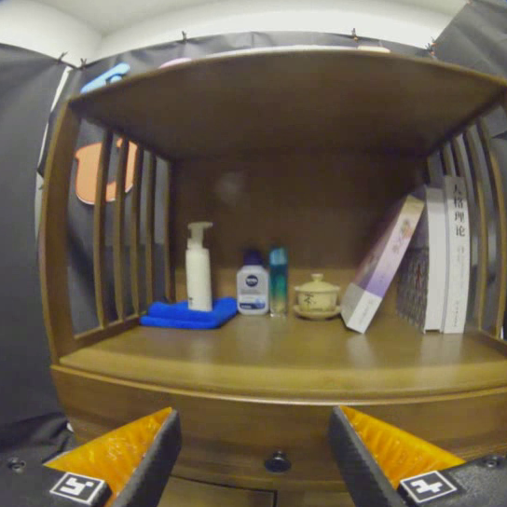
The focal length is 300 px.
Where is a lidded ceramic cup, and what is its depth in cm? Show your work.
Position in the image: (317, 294)
Edge pixels: (293, 295), (340, 297)
Apparent size = sqrt((340 - 293)^2 + (297 - 295)^2) = 47 px
Physical size: about 8.1 cm
Distance from the camera = focal length * physical size / apparent size = 300 * 8.1 / 47 = 51.7 cm
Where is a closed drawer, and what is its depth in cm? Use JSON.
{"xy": [251, 446], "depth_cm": 24.6}
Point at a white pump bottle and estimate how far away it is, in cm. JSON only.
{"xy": [198, 267], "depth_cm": 53.6}
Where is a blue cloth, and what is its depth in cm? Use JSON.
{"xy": [188, 315], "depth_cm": 47.5}
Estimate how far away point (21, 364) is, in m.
0.82
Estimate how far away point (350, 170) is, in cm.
52.5
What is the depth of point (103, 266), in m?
0.39
